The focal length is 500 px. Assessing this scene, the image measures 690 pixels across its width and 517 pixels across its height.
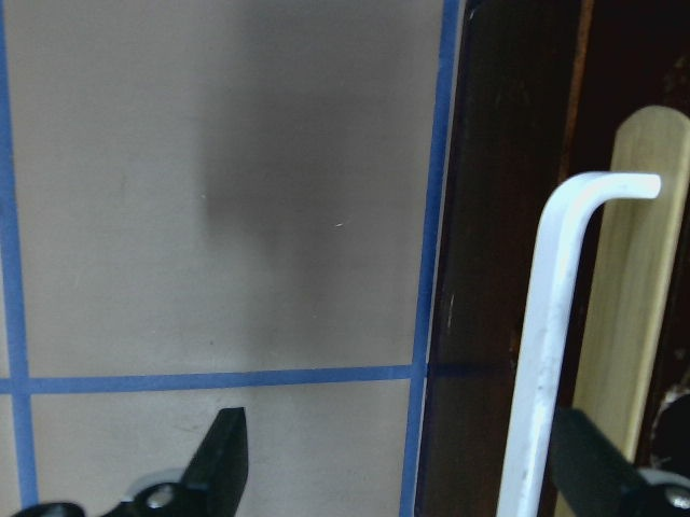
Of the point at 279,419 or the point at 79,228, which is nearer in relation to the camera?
the point at 79,228

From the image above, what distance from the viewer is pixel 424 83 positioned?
29.4cm

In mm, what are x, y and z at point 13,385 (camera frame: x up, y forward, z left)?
(-71, 282, 189)

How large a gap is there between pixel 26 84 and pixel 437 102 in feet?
0.727

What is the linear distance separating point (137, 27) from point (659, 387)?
11.24 inches

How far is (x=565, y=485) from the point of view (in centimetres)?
13.7

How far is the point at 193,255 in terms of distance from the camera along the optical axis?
0.288 metres

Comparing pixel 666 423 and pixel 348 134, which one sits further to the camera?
pixel 348 134

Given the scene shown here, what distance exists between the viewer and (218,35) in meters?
0.268

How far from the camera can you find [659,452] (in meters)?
0.176

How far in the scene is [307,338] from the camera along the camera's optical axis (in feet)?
1.015

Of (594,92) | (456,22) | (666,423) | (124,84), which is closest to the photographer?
(666,423)

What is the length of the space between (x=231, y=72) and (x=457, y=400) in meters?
0.228

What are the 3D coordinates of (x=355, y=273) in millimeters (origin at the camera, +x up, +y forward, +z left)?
(-8, 308, -5)

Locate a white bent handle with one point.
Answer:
[554, 324]

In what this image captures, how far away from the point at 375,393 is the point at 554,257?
19.4cm

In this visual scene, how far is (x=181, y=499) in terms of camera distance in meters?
0.103

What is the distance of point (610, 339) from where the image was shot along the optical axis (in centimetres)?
17.8
